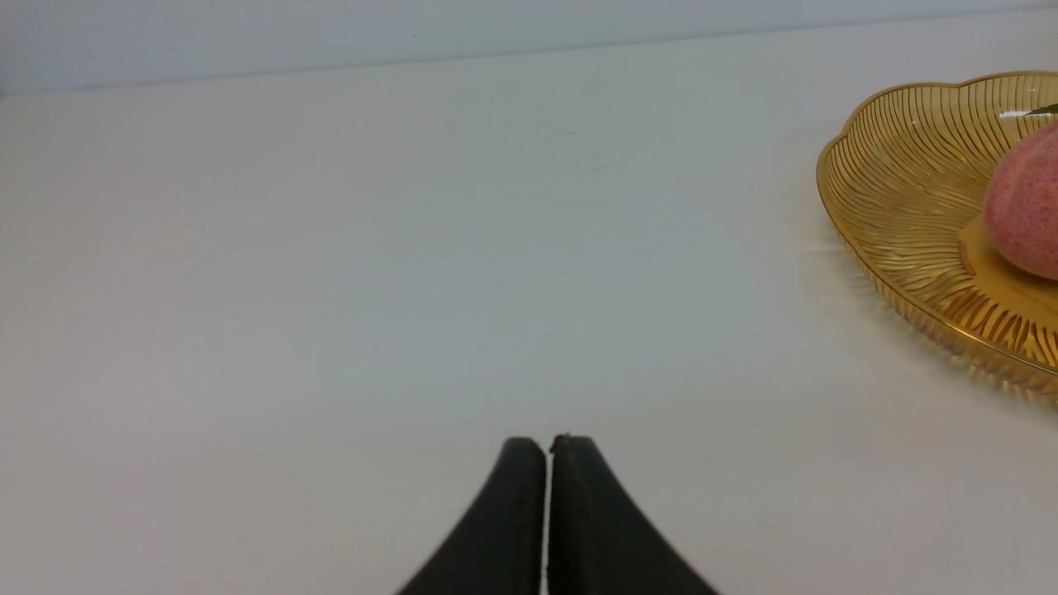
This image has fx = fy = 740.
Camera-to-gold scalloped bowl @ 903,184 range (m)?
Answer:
From the lens, the gold scalloped bowl @ 903,184 is about 0.383 meters away.
